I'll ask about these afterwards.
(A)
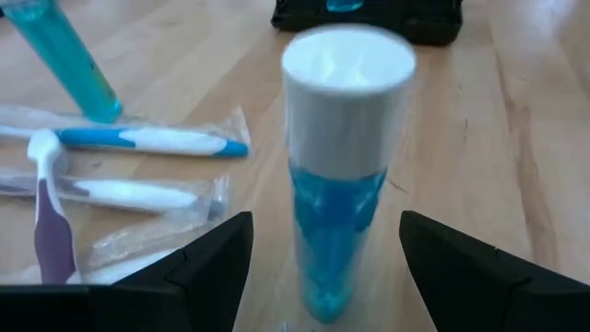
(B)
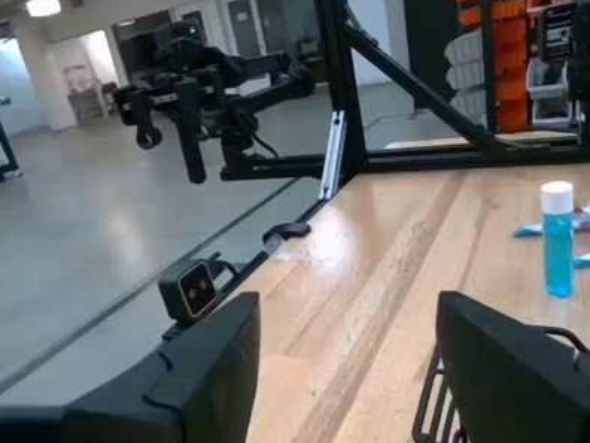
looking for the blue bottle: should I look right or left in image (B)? right
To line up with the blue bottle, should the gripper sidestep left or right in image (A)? left
